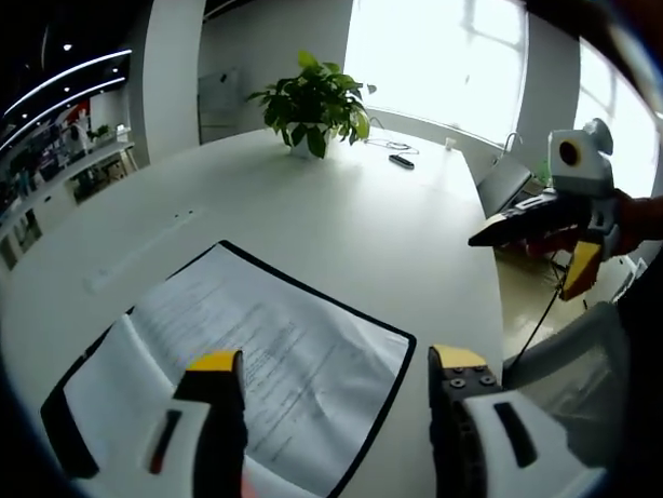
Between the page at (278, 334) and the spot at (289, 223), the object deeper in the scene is the spot at (289, 223).
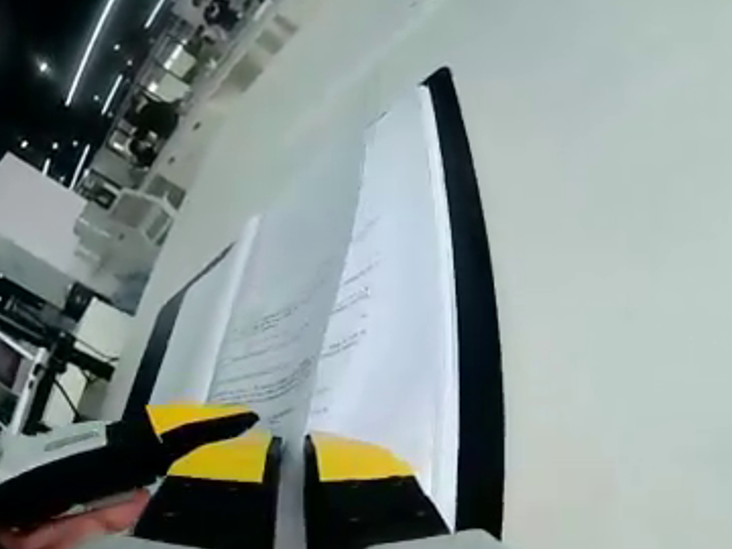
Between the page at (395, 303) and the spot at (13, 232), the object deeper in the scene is the spot at (13, 232).
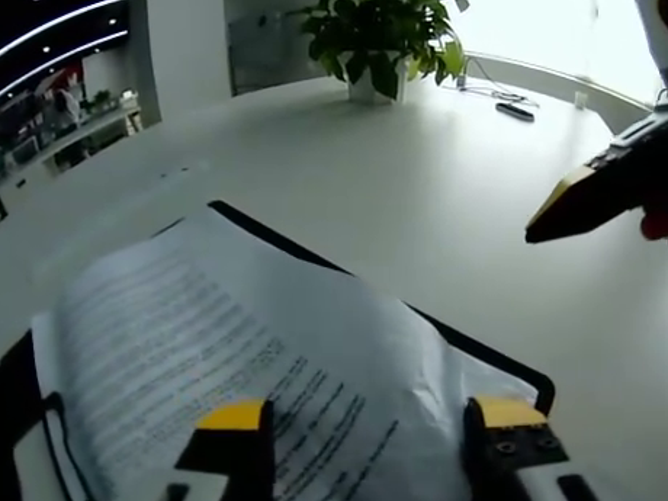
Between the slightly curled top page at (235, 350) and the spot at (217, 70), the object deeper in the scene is the spot at (217, 70).
